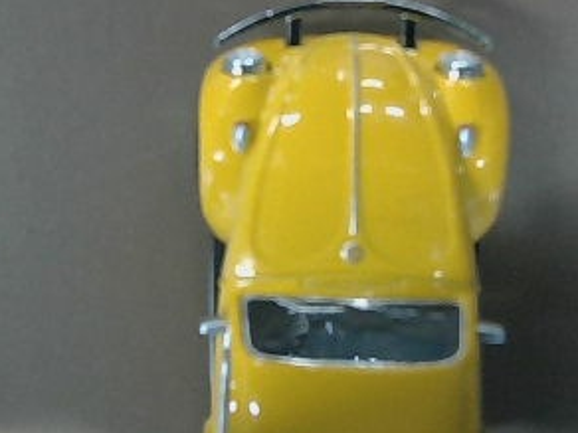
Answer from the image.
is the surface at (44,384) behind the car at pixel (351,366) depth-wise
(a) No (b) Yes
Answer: (b)
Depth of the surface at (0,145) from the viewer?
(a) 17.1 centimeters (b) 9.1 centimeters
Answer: (a)
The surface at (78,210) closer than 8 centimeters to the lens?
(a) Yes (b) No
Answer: (b)
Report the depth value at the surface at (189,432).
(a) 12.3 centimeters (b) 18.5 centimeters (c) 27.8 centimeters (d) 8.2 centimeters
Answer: (b)
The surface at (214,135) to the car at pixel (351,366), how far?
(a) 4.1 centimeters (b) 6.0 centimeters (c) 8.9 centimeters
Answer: (a)
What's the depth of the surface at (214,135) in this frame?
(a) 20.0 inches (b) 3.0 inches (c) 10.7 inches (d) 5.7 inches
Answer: (d)
